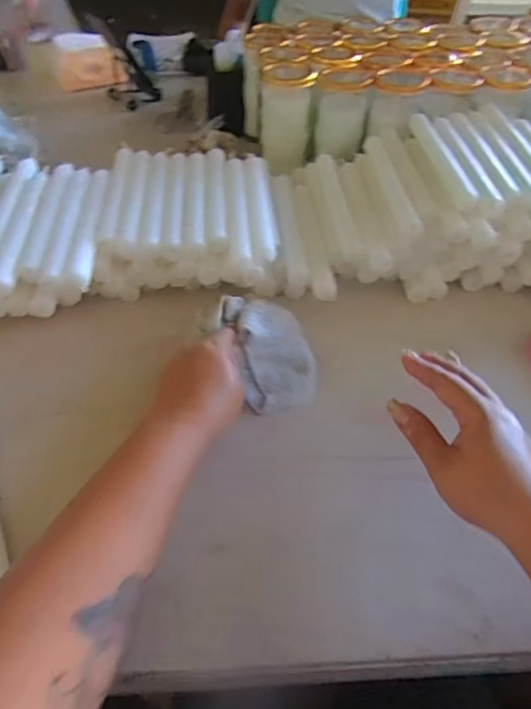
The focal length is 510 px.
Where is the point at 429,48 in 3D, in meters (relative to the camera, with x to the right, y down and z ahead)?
(0.247, -0.461, 0.766)

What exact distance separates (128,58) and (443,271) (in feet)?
2.32

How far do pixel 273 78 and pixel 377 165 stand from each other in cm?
19.5

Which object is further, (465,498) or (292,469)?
(292,469)

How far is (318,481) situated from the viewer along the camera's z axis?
0.43m

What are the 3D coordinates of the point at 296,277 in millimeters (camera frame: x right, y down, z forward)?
(32, -79, 522)

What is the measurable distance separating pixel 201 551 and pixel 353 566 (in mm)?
116

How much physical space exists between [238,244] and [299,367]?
13.9 cm

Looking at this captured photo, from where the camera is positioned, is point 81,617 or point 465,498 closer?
point 81,617

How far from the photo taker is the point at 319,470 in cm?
44.0

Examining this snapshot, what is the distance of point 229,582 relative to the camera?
0.37 m

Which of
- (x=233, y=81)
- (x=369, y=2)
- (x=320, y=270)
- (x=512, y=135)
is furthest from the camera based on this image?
(x=369, y=2)

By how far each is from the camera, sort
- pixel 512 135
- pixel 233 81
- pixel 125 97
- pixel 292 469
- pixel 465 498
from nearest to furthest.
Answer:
pixel 465 498
pixel 292 469
pixel 512 135
pixel 233 81
pixel 125 97

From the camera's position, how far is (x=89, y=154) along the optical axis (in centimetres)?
86.6

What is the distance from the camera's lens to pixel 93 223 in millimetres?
542

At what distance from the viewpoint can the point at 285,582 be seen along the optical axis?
378 millimetres

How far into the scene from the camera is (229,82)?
2.707 ft

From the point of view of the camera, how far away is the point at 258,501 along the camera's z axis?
421mm

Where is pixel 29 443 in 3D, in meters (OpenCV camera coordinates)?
(-0.205, 0.078, 0.443)

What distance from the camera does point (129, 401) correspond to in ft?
1.60

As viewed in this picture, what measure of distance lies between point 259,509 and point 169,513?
0.10 m

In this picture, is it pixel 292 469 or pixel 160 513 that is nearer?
pixel 160 513

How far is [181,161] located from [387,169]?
0.25 meters
